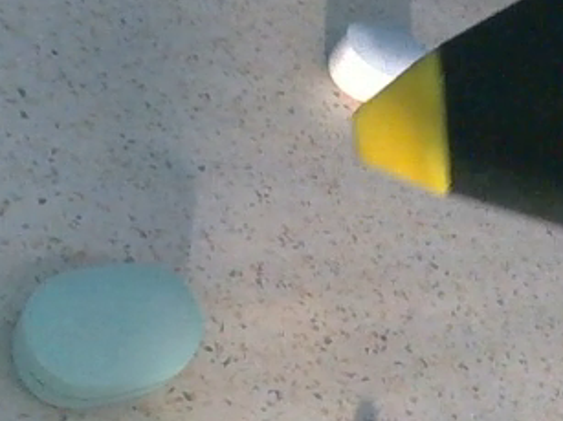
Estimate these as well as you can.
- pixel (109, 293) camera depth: 8.6 in
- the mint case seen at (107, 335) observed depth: 8.3 in
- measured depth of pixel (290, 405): 10.3 in
